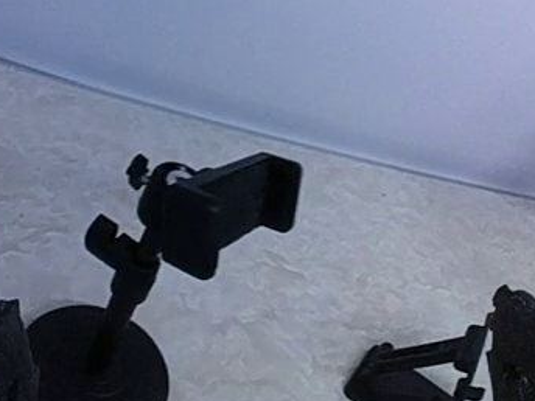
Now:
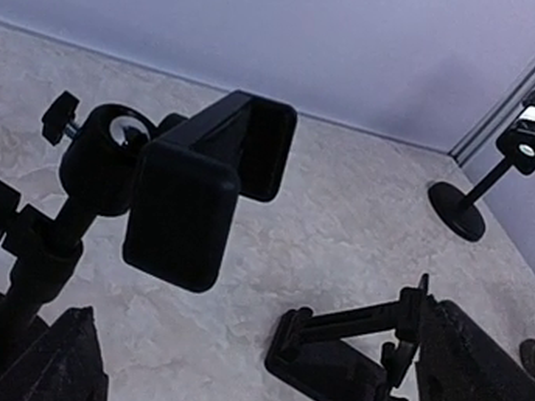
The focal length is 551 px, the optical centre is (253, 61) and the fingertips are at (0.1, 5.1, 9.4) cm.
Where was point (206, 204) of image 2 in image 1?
[199, 221]
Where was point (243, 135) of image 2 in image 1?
[262, 183]
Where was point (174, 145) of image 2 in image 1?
[187, 184]
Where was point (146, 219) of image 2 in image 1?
[170, 231]
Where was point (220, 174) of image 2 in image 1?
[209, 202]
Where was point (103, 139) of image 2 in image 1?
[162, 185]
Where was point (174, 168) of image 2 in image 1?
[184, 199]
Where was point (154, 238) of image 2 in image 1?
[175, 243]
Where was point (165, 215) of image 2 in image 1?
[181, 231]
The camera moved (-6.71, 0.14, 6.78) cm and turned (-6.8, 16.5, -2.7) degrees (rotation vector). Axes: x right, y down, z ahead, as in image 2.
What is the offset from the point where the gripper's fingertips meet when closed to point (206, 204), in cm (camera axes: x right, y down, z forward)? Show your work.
Match in image 1: (199, 221)
Lens distortion: small
Corrected for the turn = (199, 221) rotated by (6.8, -16.5, 2.7) degrees = (27, 154)
Shift in x = 27 - 206 = -179 px
Pixels from centre = 27 - 253 = -226 px
Depth = (focal length · move right - pixels from centre · move ahead) / shift = (551 · (-6.71) - (-226) · 6.78) / (-179) = (-3697.21 - (-1532.28)) / (-179) = -2164.93 / (-179) = 12.1 cm
Right of the camera = (x - centre x) · depth / focal length = (206 - 253) · 12.1 / 551 = -1.0 cm
Down from the camera = (y - centre y) · depth / focal length = (204 - 61) · 12.1 / 551 = 3.1 cm
From the fingertips = (right, down, depth) - fingertips = (-1.0, 3.1, 12.1) - (0.1, 5.1, 9.4) = (-1.1, -2.0, 2.7) cm
If I closed now, would that point be between the fingertips? no
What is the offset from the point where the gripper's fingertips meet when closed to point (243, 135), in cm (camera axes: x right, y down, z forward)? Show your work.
Match in image 1: (262, 183)
Lens distortion: small
Corrected for the turn = (262, 183) rotated by (6.8, -16.5, 2.7) degrees = (96, 115)
Shift in x = 96 - 243 = -147 px
Pixels from centre = 96 - 253 = -157 px
Depth = (focal length · move right - pixels from centre · move ahead) / shift = (551 · (-6.71) - (-157) · 6.78) / (-147) = (-3697.21 - (-1064.46)) / (-147) = -2632.75 / (-147) = 17.9 cm
Right of the camera = (x - centre x) · depth / focal length = (243 - 253) · 17.9 / 551 = -0.3 cm
Down from the camera = (y - centre y) · depth / focal length = (135 - 61) · 17.9 / 551 = 2.4 cm
From the fingertips = (right, down, depth) - fingertips = (-0.3, 2.4, 17.9) - (0.1, 5.1, 9.4) = (-0.4, -2.7, 8.5) cm
If I closed now, would that point be between the fingertips? no
